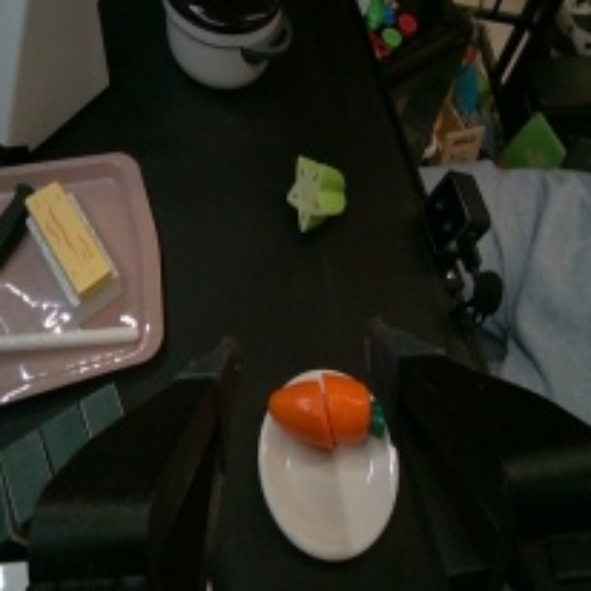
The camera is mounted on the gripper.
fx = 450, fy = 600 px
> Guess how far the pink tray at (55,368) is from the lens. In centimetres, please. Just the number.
25.3
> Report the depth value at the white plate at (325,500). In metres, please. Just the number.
0.253
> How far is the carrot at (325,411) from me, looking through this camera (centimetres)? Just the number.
24.7
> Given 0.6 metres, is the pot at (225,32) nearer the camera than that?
Yes
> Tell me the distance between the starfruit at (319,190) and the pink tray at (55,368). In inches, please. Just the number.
7.3
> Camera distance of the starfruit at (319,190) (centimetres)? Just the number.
31.2
